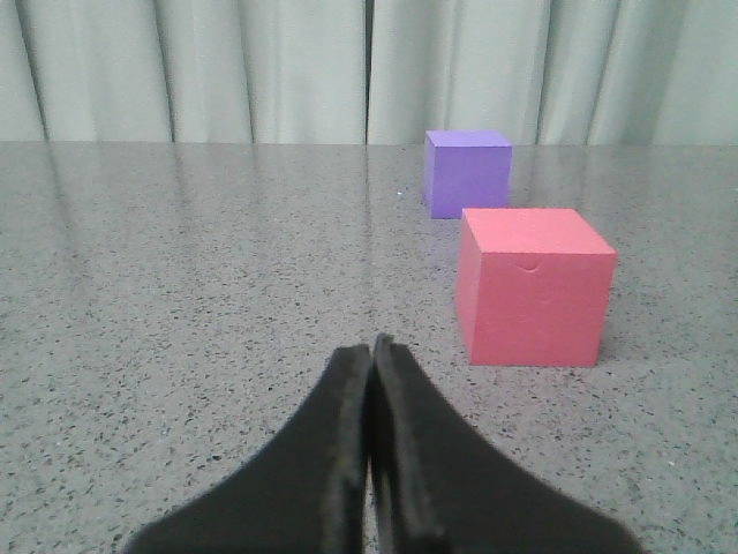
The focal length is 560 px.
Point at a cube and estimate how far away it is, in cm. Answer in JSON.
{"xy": [534, 277], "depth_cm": 25.2}
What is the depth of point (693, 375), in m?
0.27
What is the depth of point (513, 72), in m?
0.67
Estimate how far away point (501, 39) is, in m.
0.66
